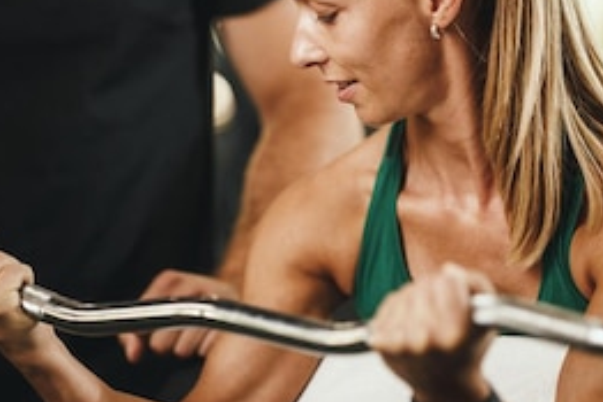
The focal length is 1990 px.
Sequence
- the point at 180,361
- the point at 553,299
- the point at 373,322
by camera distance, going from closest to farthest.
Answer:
the point at 373,322 → the point at 553,299 → the point at 180,361

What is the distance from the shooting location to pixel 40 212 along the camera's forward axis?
6.62 ft

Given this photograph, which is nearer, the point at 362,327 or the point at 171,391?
the point at 362,327

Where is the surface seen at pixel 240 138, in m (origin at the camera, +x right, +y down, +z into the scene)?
(-0.10, -0.11, 3.42)

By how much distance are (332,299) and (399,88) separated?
267mm

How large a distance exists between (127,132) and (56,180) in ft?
0.29

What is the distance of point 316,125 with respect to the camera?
2093 millimetres

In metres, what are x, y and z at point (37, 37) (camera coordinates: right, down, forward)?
(-0.27, -0.17, 2.02)

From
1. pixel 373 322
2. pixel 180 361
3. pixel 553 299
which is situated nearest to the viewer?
pixel 373 322

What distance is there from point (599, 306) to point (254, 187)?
0.58 m

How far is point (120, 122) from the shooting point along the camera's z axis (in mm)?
2031

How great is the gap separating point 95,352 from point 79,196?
0.16 meters

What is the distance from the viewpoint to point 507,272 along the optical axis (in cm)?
172

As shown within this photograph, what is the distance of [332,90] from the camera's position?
2.10 m

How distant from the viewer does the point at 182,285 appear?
73.5 inches

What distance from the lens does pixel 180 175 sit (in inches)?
82.5

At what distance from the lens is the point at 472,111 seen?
1.75m

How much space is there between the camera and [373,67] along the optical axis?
1.67m

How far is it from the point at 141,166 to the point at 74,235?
10cm

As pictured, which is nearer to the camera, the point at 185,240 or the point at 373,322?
the point at 373,322

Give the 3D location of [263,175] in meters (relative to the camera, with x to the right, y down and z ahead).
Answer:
(-0.04, -0.03, 2.09)

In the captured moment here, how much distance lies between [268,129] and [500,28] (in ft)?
1.61

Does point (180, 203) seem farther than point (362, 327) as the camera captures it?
Yes
